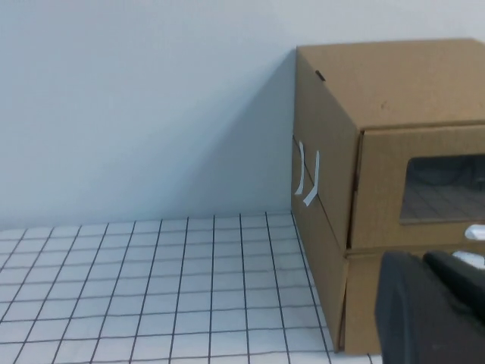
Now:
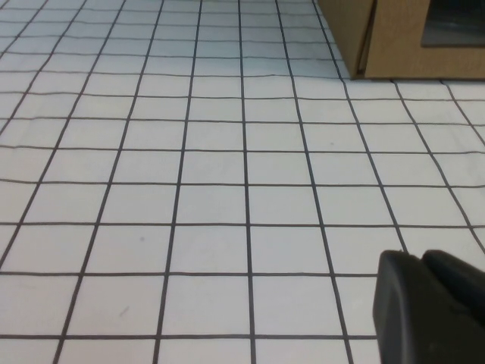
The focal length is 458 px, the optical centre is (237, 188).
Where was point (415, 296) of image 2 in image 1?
on the gripper
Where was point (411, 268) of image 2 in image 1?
on the gripper
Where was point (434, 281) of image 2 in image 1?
on the gripper
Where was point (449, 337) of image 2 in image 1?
on the gripper
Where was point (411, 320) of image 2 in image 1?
on the gripper
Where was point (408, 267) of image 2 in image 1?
on the gripper
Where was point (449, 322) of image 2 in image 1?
on the gripper
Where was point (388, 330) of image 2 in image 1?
on the gripper
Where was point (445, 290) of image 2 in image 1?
on the gripper
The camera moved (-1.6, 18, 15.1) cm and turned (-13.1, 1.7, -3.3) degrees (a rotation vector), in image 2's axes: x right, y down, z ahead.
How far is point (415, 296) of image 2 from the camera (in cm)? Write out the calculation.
In image 1: it moves with the camera, so can't triangulate
Estimated depth ≈ 9.2 cm
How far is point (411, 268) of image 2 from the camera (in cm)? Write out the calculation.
In image 1: it moves with the camera, so can't triangulate
Estimated depth ≈ 10.4 cm
